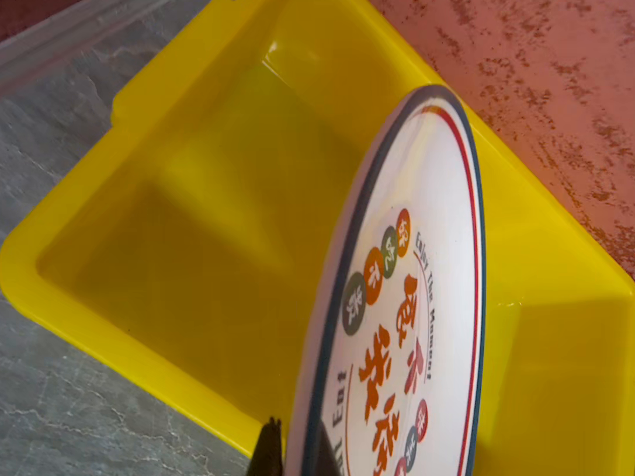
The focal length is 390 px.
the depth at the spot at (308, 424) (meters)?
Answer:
0.072 m
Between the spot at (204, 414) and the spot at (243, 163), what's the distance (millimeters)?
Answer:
175 mm
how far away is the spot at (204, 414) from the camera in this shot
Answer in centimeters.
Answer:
15.6 cm
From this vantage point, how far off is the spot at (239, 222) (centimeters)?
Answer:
27.6 cm
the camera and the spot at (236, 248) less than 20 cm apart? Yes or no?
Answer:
no
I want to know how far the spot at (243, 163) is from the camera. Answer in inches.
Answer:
11.3 in
